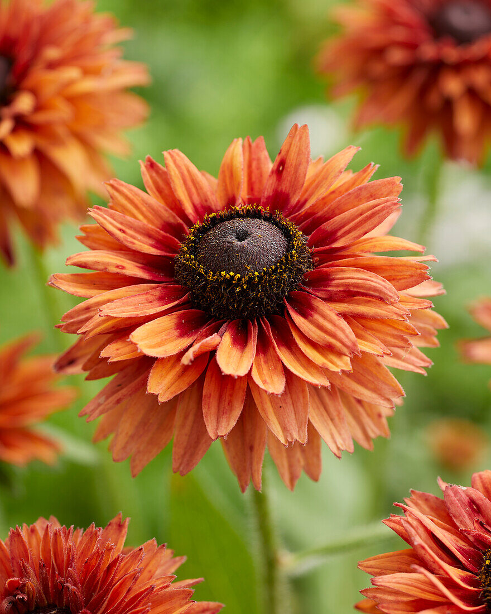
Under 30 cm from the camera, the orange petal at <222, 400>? Yep
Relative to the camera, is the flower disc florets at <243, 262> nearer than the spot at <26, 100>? Yep
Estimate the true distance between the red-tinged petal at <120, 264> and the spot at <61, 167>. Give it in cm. Looks like 9.7 cm.
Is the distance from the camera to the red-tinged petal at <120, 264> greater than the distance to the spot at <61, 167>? Nope
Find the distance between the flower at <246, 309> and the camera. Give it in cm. 20.3 cm or so.
